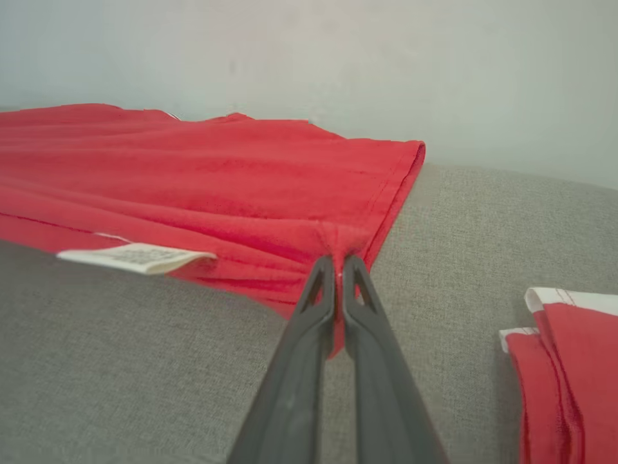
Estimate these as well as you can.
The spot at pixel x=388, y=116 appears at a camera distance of 16.5 inches.
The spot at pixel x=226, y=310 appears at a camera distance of 7.8 inches.
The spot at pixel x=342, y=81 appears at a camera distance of 16.0 inches.
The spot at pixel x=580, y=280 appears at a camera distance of 7.8 inches.
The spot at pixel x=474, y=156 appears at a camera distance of 16.5 inches.
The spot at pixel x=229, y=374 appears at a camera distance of 6.9 inches.
